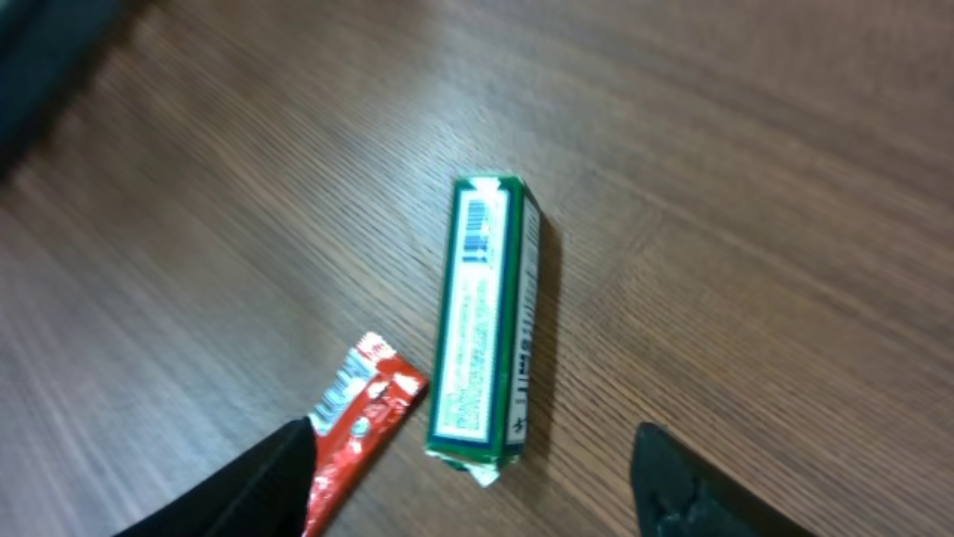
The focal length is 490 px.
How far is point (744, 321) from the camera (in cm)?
16.8
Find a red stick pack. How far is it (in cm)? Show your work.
Location: (362, 407)
Edges: (310, 415), (370, 456)
Size in the image = √((370 − 310)² + (456 − 415)²) = 73 px
Physical size ≈ 3.0 cm
Distance from the camera = focal length × physical size ÷ size in the image = 490 × 3.0 ÷ 73 = 20.1 cm
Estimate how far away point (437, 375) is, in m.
0.160
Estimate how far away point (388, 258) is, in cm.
21.0
